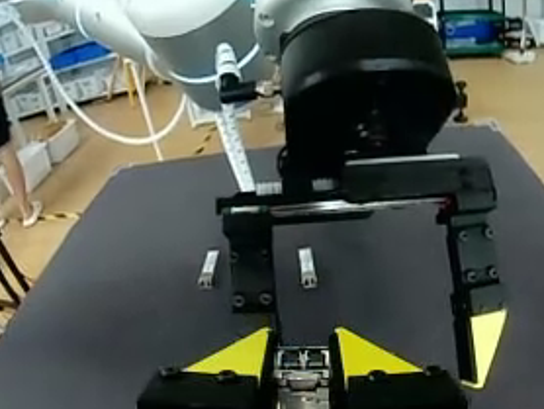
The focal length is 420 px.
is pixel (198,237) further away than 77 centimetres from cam no
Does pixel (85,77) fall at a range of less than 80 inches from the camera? no
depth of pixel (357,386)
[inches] Approximately 3.1 inches.
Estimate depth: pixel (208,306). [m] 0.413 metres or so.
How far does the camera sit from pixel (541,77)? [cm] The camera is 265.2 centimetres from pixel (541,77).
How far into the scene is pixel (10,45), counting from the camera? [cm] 399.7 centimetres or so.
